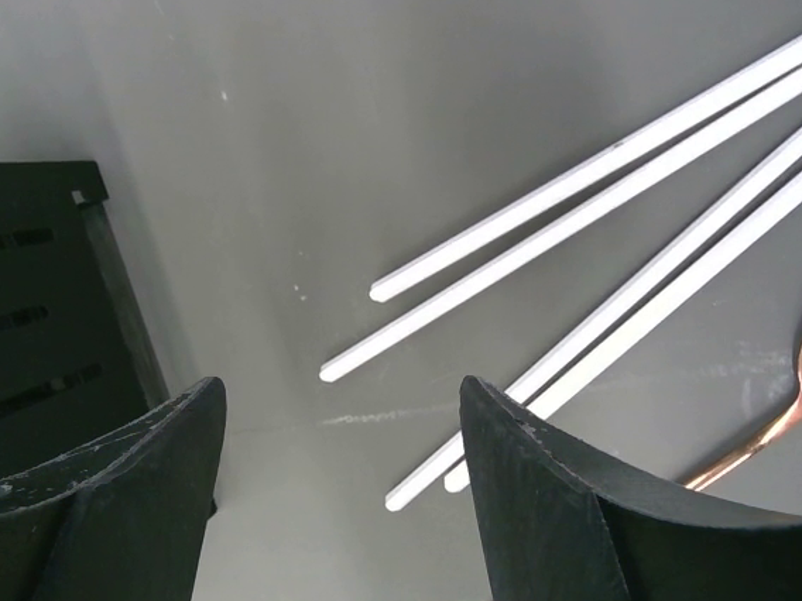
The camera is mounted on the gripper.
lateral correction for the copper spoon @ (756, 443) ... Right.
